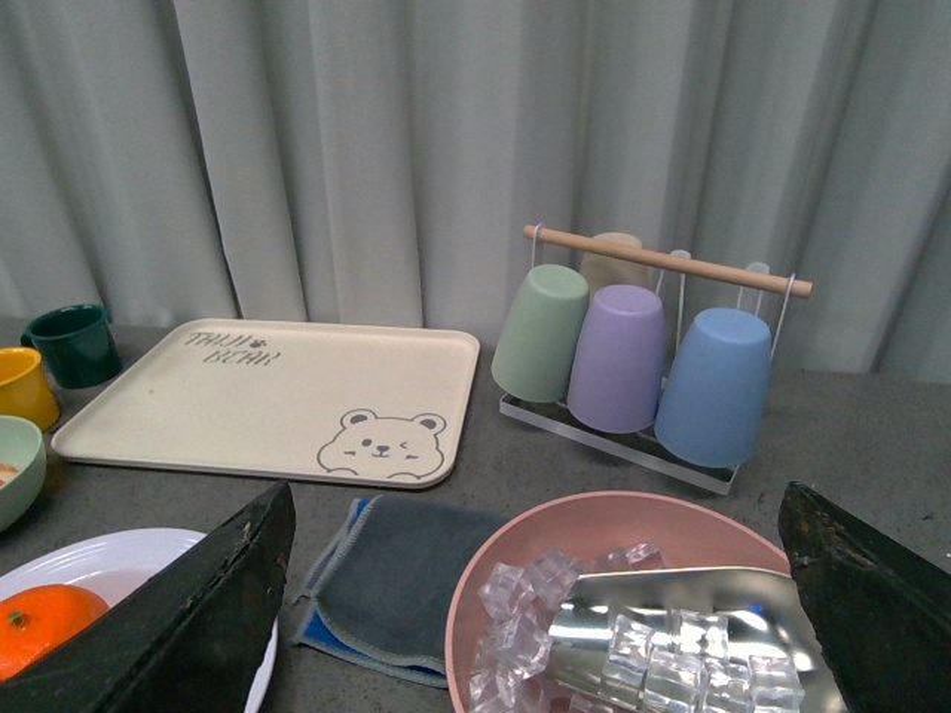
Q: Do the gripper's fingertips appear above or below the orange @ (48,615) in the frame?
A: above
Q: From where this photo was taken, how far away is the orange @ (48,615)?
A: 13.1 inches
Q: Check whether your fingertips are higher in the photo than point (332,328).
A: no
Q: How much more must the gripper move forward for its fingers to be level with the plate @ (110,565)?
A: 8.2 inches
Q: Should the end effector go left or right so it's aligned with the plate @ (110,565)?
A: left
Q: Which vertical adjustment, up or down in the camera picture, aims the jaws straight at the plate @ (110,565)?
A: down
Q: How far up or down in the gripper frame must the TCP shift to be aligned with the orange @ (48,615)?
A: down by 8.7 inches
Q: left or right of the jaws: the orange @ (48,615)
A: left
